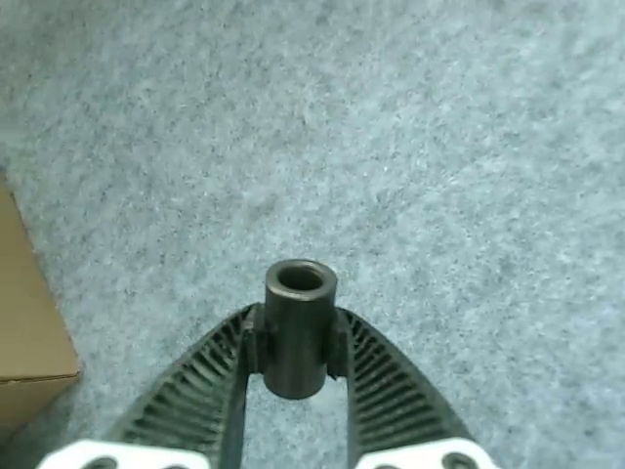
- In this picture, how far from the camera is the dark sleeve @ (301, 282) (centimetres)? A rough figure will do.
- 12 centimetres
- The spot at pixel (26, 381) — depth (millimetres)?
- 182 millimetres
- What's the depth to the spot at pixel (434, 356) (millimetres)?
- 155 millimetres
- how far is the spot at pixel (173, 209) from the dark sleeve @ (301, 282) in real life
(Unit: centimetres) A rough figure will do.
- 11 centimetres
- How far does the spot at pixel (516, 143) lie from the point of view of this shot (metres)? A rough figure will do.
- 0.16 metres
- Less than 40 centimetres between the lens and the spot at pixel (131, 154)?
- Yes
